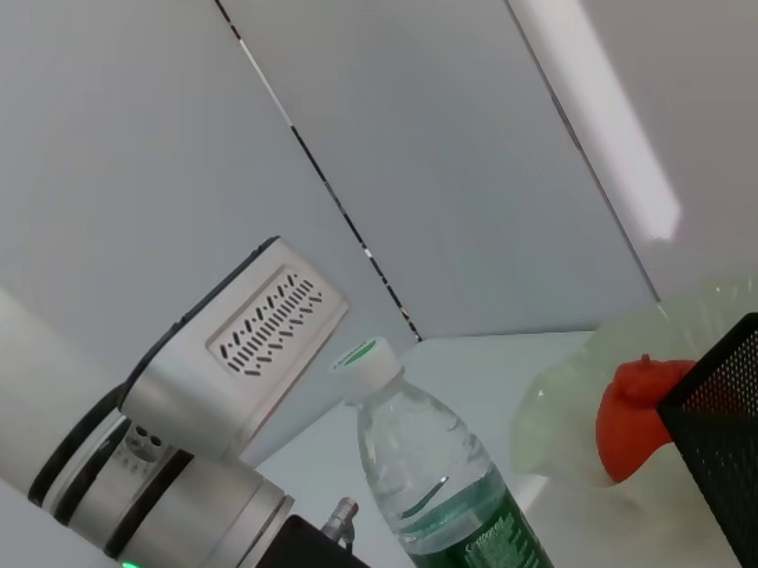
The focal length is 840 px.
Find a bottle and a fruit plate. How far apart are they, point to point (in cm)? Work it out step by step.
Bottle: at (446, 503), depth ≈ 38.9 cm
Fruit plate: at (554, 423), depth ≈ 55.6 cm
Difference in the image plane ≈ 7.5 cm
Depth difference = 55.6 - 38.9 = 16.7 cm
Distance = sqrt(difference in the image plane^2 + depth difference^2) = sqrt(7.5^2 + 16.7^2) = 18.3 cm
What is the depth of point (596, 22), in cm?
57.8
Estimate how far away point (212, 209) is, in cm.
91.7
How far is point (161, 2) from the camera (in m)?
0.894
